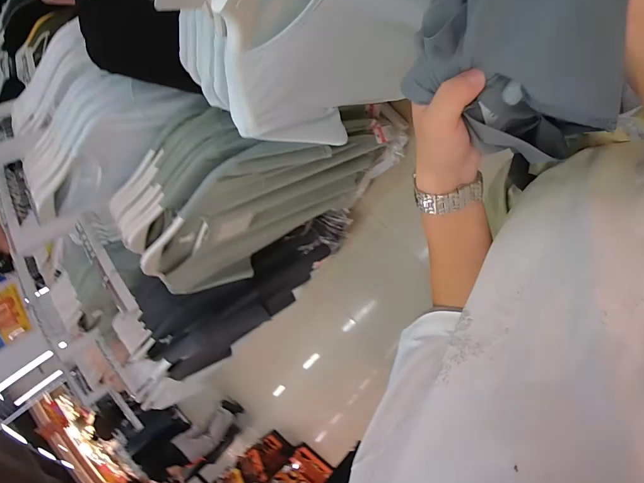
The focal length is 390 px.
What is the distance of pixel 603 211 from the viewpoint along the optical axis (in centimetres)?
23.1

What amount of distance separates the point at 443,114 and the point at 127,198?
0.645 meters

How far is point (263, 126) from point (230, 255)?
47.8 cm

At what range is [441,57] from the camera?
0.751 feet

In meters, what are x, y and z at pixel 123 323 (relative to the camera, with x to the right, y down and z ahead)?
(-0.629, 0.252, 1.067)

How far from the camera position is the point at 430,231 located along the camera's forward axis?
352 millimetres

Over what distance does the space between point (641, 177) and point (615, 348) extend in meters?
0.160

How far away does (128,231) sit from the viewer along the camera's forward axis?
67.8 centimetres

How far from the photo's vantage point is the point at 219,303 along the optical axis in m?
1.059

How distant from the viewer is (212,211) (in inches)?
28.67

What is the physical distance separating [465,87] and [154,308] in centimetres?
99.1

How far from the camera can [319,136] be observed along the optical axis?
67.5 centimetres

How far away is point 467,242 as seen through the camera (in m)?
0.341

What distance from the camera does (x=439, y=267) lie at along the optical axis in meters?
0.371

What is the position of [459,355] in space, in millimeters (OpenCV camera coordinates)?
(98, 86, 266)

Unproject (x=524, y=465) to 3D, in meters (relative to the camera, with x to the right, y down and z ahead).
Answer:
(0.096, 0.121, 0.158)

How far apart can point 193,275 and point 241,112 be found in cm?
48.9
